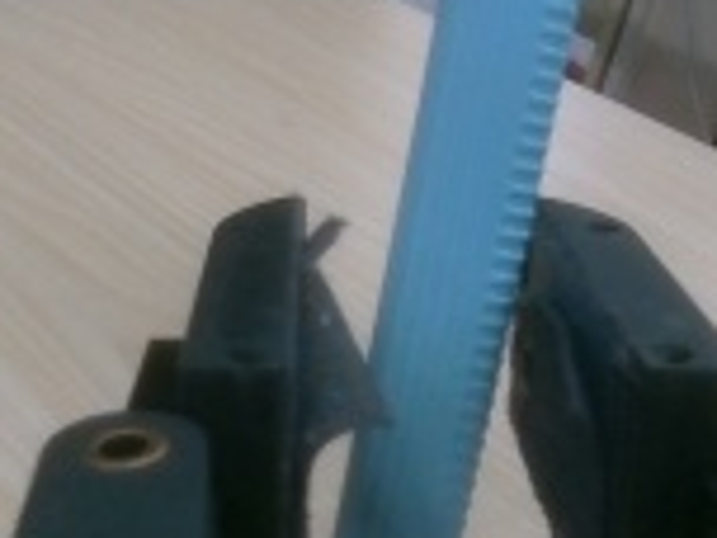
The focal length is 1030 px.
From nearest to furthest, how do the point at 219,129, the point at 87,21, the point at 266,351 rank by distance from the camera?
the point at 266,351
the point at 219,129
the point at 87,21

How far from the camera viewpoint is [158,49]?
47.0 centimetres

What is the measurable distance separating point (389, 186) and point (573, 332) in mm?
319

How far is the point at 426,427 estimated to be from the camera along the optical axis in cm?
9.4

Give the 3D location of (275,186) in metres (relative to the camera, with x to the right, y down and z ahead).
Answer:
(-0.031, -0.031, 0.382)

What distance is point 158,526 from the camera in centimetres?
6.2

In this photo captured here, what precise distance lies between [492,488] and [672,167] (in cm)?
26.4

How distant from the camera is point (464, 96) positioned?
0.088m

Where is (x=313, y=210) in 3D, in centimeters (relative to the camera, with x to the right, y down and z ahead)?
(-1.7, -2.2, 37.2)

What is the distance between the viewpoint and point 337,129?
1.439 ft

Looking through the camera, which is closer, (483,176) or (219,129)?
(483,176)

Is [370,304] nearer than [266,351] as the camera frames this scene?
No

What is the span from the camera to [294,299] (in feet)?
0.278

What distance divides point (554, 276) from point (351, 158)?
33.0 cm

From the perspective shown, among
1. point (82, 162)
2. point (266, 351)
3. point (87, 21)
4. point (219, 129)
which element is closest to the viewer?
point (266, 351)

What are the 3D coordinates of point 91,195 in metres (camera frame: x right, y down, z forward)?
(-0.091, -0.025, 0.346)

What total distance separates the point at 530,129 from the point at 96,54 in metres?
0.395

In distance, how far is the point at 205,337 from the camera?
7.8cm

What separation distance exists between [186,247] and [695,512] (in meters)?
0.268

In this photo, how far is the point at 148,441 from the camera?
7.0 cm

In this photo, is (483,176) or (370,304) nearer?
(483,176)

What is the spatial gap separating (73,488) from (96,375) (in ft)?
0.695

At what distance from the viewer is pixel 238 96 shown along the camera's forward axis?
1.461 ft
